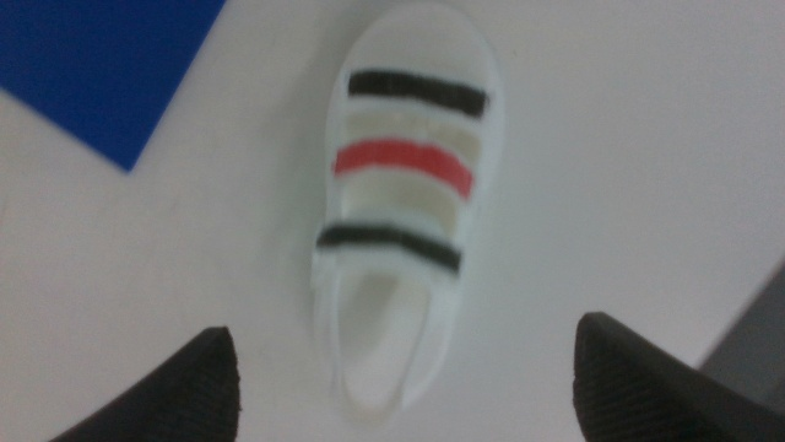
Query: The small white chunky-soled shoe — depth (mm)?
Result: ~154 mm
